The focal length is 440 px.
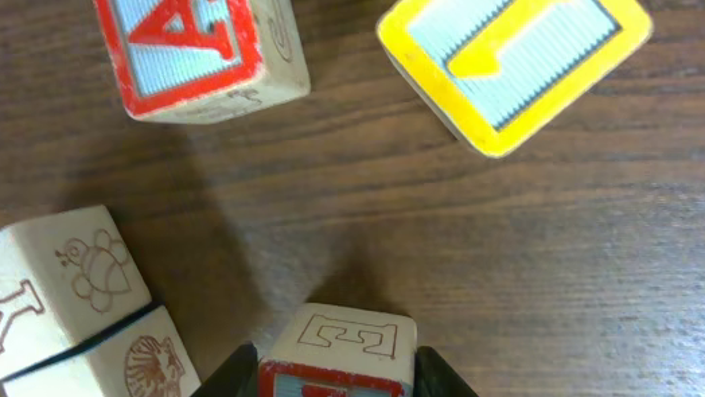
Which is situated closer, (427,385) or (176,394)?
(427,385)

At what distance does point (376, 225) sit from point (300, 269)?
0.076 feet

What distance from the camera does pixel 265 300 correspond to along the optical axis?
0.382 feet

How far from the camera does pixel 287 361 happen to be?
0.271ft

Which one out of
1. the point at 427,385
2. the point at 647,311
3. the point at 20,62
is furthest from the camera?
the point at 20,62

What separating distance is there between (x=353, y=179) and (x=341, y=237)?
0.049 feet

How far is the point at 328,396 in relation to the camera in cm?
8.1

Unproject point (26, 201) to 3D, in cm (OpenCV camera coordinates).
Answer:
(-9.9, 0.1, 12.7)

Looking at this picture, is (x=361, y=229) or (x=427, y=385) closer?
(x=427, y=385)

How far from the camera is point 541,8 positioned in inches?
2.63

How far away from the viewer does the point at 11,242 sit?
0.092 m

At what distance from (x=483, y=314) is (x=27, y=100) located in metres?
0.138

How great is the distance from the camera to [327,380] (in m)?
0.081

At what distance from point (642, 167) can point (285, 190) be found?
0.265ft

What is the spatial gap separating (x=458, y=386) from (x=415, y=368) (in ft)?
0.051

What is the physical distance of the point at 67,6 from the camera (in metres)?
0.115

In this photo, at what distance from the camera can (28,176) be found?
4.93 inches

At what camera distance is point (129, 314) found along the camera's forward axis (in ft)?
0.363

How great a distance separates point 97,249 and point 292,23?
75mm

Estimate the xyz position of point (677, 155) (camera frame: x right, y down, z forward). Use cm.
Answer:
(6.8, -0.9, 9.4)

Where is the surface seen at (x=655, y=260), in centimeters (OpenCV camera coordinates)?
(6.7, 1.4, 9.8)

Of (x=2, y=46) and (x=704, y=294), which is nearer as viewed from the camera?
(x=704, y=294)

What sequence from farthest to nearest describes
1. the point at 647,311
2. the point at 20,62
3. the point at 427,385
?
1. the point at 20,62
2. the point at 647,311
3. the point at 427,385
